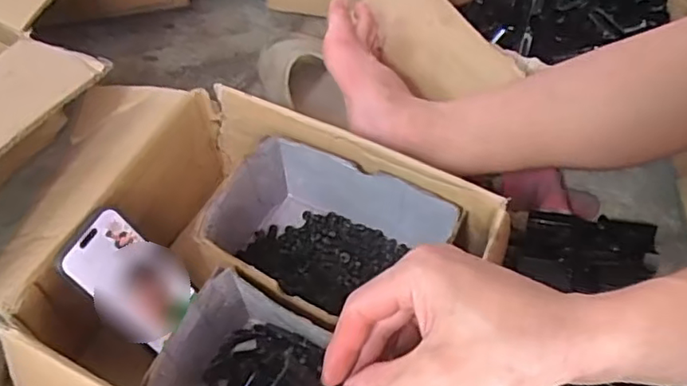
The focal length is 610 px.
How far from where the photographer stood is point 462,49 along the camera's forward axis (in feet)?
2.170

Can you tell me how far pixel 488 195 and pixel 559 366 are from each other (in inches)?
10.12

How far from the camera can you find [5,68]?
2.034 ft

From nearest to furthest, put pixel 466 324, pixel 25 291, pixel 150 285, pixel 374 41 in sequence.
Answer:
pixel 466 324, pixel 25 291, pixel 150 285, pixel 374 41

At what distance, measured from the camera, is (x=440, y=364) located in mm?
292

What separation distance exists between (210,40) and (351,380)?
652 mm

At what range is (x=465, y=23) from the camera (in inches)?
26.37

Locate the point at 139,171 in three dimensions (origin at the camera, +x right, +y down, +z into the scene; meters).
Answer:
(-0.188, -0.020, 0.557)

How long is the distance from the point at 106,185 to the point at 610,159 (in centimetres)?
45.1

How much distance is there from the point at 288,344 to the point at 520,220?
0.917 feet

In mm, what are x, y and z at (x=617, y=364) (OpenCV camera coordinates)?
(127, 79, 281)

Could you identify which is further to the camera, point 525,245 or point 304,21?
point 304,21

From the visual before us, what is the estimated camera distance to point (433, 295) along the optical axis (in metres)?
0.300

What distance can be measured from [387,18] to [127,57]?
377mm

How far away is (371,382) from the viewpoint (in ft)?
1.022

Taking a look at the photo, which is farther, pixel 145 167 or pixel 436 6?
pixel 436 6

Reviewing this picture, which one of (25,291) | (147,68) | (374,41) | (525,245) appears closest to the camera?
(25,291)

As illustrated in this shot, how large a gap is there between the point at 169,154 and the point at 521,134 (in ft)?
1.097

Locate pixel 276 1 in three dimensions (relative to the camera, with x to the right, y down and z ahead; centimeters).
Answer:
(-9.9, -28.4, 89.7)

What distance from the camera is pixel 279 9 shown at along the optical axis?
0.902 meters

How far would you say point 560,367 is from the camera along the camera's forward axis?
0.920 ft

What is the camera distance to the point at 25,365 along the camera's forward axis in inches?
18.00

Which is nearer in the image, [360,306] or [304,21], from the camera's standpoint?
[360,306]
